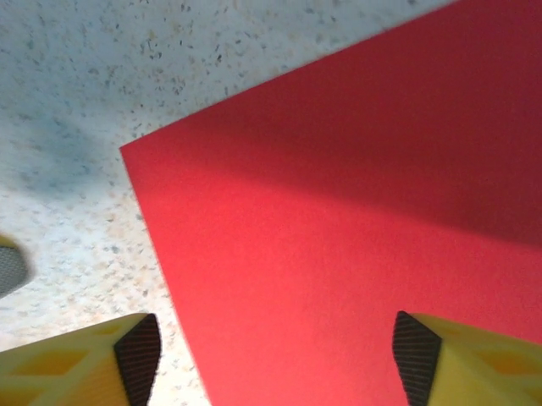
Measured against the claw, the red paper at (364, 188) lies right.
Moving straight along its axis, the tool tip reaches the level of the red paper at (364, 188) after 5.6 cm.
